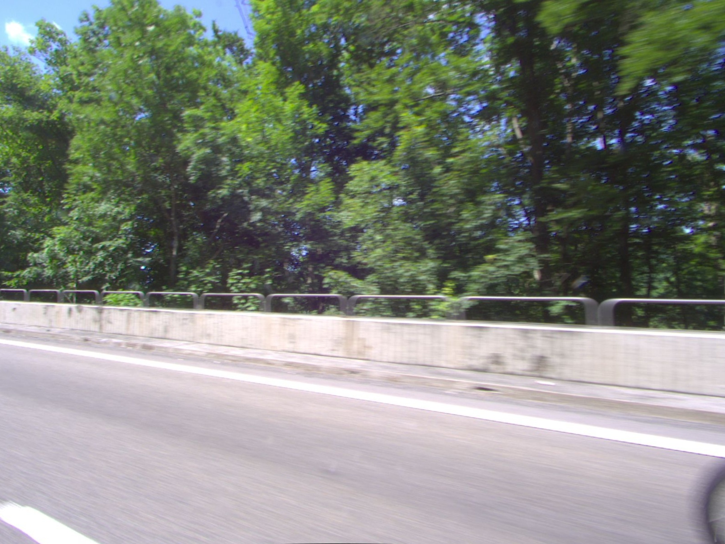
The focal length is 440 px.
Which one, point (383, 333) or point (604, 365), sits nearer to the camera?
point (604, 365)

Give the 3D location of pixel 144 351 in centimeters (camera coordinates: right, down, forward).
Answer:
(-476, 165, 941)

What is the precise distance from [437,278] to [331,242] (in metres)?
4.69

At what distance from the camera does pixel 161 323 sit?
10.5 meters

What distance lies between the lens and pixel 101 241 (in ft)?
67.8

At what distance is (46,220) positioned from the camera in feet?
85.0

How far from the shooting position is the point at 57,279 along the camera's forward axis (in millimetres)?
22480

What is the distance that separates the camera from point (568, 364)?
6.23 meters

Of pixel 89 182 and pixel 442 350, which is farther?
pixel 89 182

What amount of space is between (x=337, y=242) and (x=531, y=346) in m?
10.7

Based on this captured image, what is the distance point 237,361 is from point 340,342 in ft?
6.54

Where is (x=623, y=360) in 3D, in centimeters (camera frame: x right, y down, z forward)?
(336, 110, 595)

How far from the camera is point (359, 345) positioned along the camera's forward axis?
25.7 ft

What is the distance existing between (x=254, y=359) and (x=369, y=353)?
2.15 metres

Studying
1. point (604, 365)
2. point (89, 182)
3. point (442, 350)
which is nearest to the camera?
point (604, 365)

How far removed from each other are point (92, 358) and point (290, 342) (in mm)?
4015

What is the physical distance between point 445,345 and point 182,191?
16552mm

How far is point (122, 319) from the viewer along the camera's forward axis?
36.9 ft

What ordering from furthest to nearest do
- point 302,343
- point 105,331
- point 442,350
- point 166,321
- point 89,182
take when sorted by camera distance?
point 89,182, point 105,331, point 166,321, point 302,343, point 442,350

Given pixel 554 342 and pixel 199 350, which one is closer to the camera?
pixel 554 342

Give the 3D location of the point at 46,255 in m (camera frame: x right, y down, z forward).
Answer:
(-16.78, -0.85, 22.67)

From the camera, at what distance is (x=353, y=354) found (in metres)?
7.87

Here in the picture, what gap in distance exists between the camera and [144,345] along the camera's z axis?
9.71 meters
